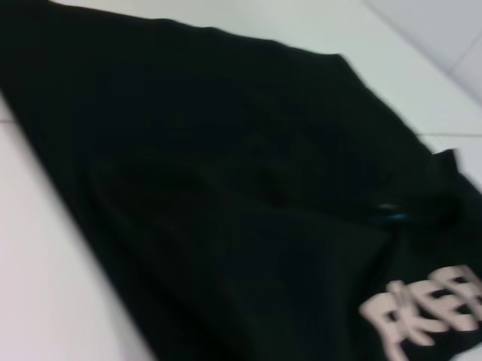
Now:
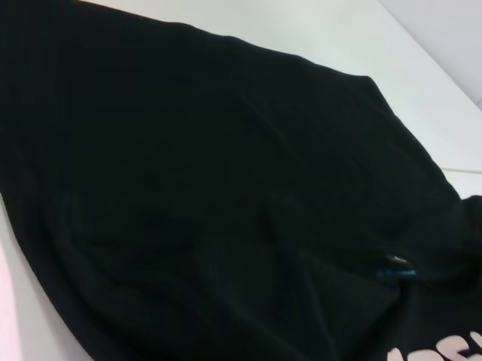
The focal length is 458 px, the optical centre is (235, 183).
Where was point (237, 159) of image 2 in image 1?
[231, 134]
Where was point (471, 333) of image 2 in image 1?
[451, 264]
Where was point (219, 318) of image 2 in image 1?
[235, 261]
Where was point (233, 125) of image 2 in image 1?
[224, 105]
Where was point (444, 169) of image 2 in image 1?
[417, 132]
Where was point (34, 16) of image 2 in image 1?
[36, 23]
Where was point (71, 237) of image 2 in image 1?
[103, 204]
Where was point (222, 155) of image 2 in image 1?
[218, 131]
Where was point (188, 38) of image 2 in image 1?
[173, 32]
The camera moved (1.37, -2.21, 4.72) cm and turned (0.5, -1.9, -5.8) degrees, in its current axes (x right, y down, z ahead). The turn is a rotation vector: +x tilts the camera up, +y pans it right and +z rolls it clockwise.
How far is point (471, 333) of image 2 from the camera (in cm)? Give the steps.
Same point in image 1: (451, 264)
Lens distortion: small
Corrected for the turn = (451, 264) rotated by (-0.5, 1.9, 5.8) degrees = (461, 292)
Disparity in y = 292 − 333 = -41 px
Pixels from centre = 292 − 183 = 109 px
Depth = (focal length × move down − pixels from centre × move ahead) / disparity = (458 × (-2.21) − 109 × 4.72) / (-41) = (-1012.18 − 514.48) / (-41) = -1526.66 / (-41) = 37.2 cm
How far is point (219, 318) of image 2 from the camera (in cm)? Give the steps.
Same point in image 1: (235, 261)
Lens distortion: small
Corrected for the turn = (235, 261) rotated by (-0.5, 1.9, 5.8) degrees = (242, 266)
Disparity in y = 266 − 318 = -52 px
Pixels from centre = 266 − 183 = 83 px
Depth = (focal length × move down − pixels from centre × move ahead) / disparity = (458 × (-2.21) − 83 × 4.72) / (-52) = (-1012.18 − 391.76) / (-52) = -1403.94 / (-52) = 27.0 cm
